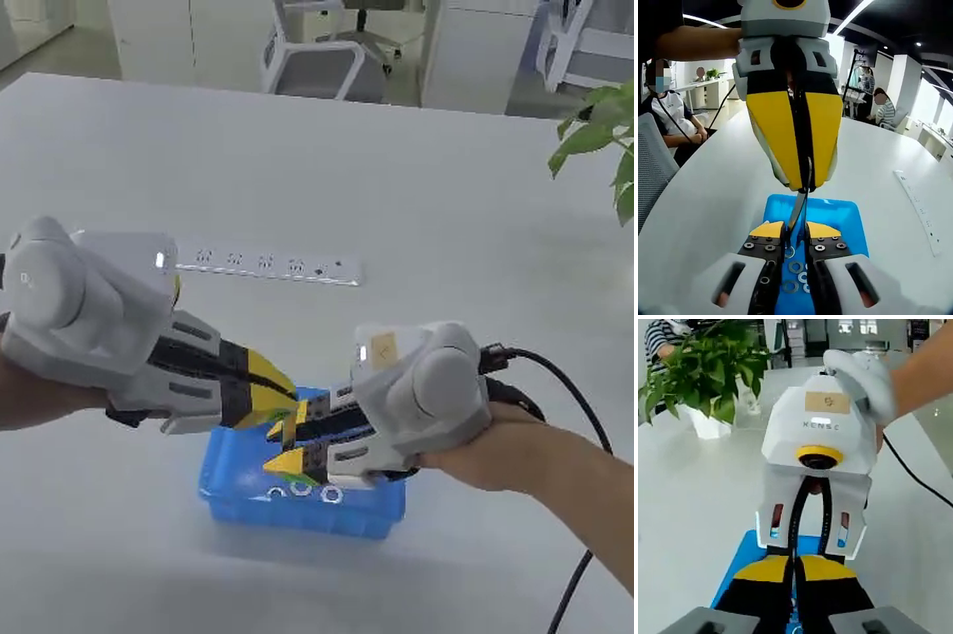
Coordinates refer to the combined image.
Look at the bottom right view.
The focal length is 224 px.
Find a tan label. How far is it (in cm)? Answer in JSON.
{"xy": [827, 401], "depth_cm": 12.0}
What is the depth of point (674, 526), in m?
0.34
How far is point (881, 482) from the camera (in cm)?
39.5
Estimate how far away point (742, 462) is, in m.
0.52
